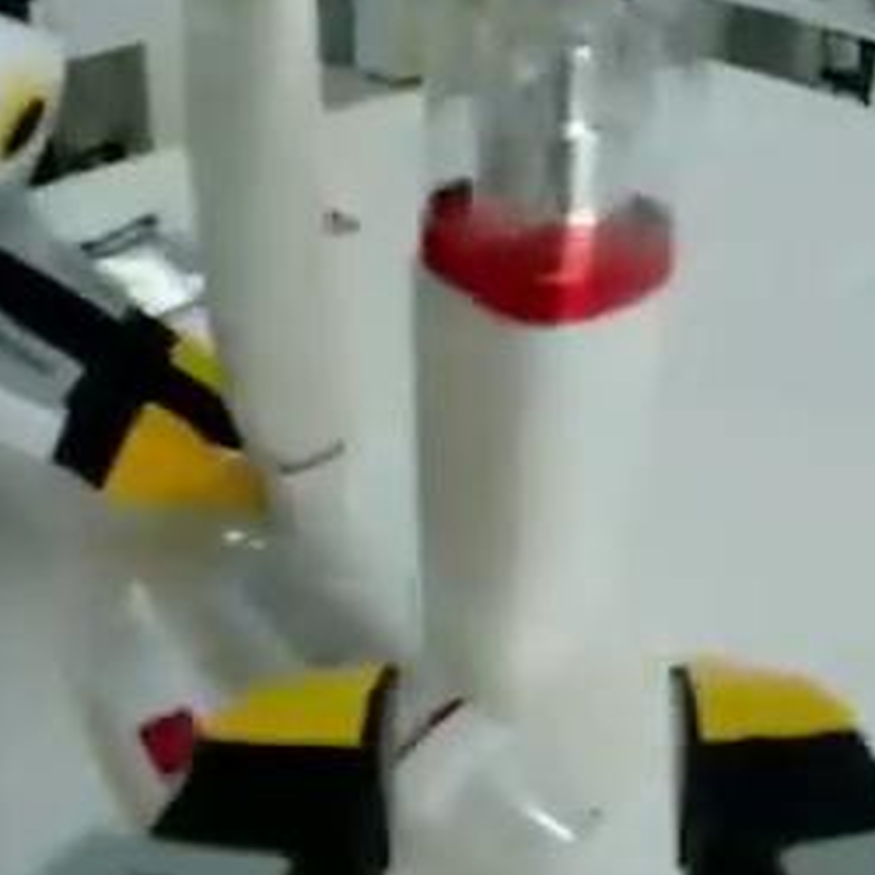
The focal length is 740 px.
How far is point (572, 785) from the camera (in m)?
0.17
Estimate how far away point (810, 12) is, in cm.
210.1
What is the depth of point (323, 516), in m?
0.22
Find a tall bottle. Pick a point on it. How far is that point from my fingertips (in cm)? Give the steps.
Where the fingertips would meet: at (593, 652), depth ≈ 12.8 cm
Tall bottle: at (547, 229), depth ≈ 11.4 cm
Forward = object depth − fingertip depth = 11.4 − 12.8 = -1.4 cm
Right of the fingertips ≈ -0.9 cm
Down from the fingertips ≈ -7.5 cm
Distance = √(forward² + right² + down²) = √((-1.4)² + (-0.9)² + (-7.5)²) = 7.7 cm
